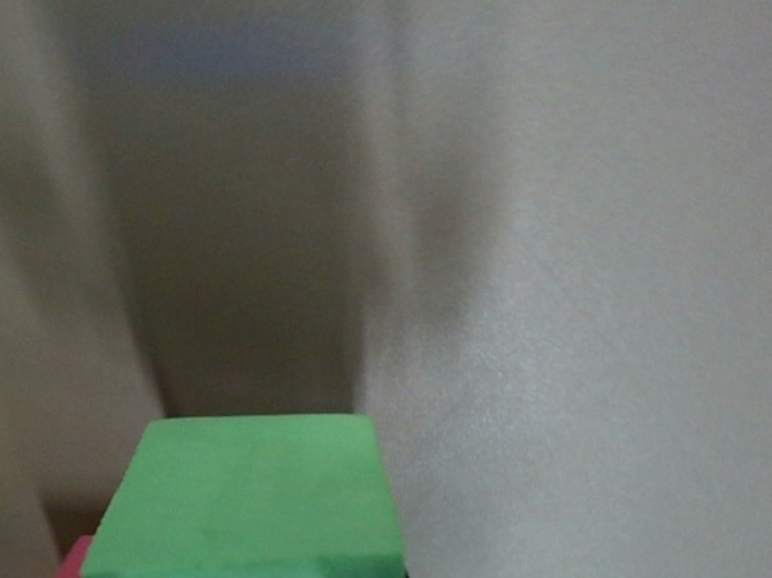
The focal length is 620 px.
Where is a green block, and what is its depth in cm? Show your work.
Pixel: (243, 574)
Edges: (83, 570), (403, 570)
Size in pixels = 403 - 83 = 320 px
Actual size ≈ 5.8 cm
Depth = focal length · actual size / size in pixels = 620 · 5.8 / 320 = 11.2 cm
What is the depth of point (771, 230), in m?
0.154
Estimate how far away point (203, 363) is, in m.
0.194
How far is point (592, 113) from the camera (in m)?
0.148
